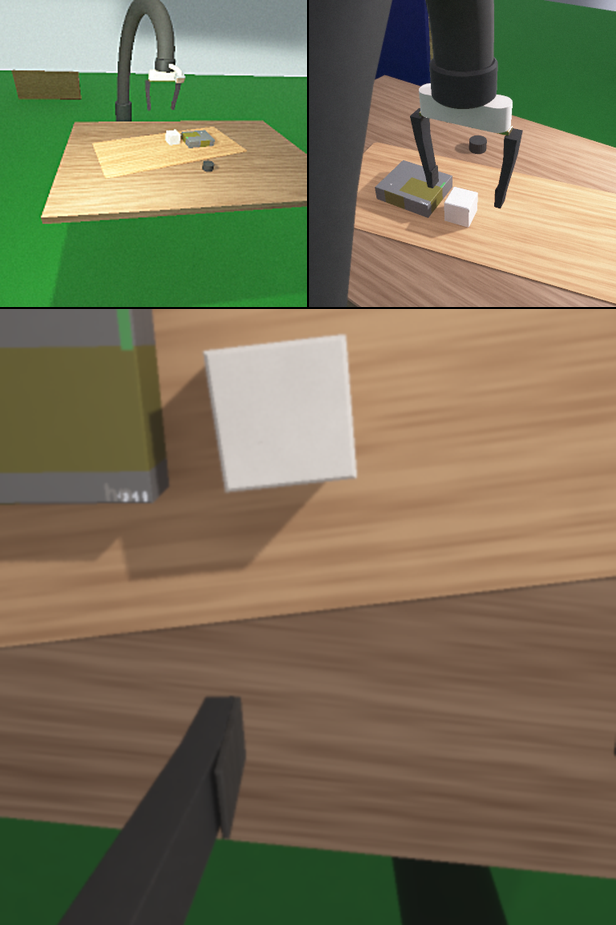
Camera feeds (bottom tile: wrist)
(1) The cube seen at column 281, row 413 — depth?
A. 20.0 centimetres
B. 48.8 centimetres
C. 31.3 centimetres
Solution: A
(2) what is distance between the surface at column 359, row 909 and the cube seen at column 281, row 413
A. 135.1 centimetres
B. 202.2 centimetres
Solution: A
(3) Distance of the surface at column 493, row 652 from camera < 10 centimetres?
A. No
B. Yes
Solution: A
